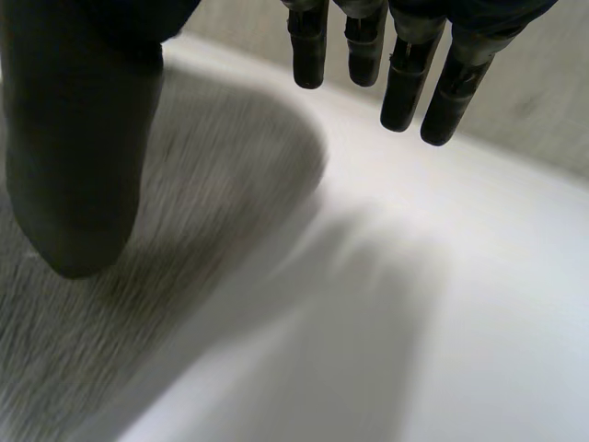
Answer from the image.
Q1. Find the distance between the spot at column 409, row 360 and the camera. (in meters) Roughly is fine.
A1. 0.25 metres

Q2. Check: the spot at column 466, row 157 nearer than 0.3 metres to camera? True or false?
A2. false

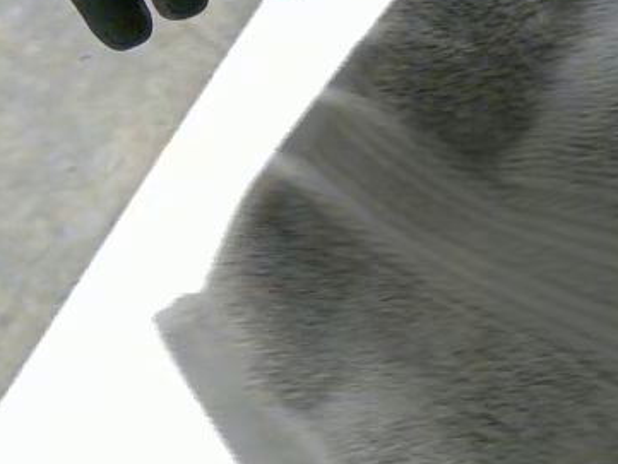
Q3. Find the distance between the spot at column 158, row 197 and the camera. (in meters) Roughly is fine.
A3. 0.50 metres

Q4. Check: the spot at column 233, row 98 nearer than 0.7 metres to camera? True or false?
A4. true

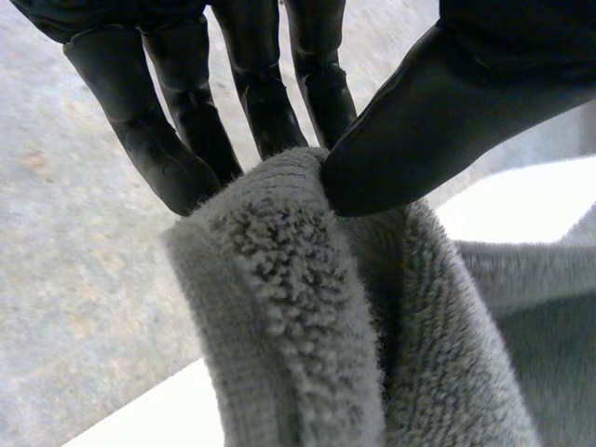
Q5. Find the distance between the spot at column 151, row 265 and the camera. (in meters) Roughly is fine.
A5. 0.62 metres

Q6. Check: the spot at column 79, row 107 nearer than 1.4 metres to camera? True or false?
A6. true

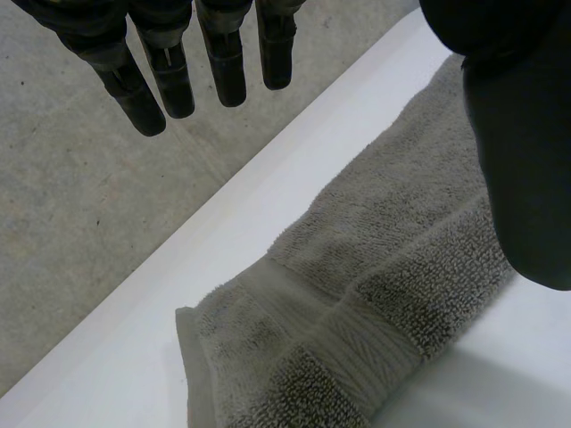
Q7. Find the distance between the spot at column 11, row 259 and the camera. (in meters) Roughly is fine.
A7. 0.52 metres

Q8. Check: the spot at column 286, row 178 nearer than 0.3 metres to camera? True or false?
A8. false

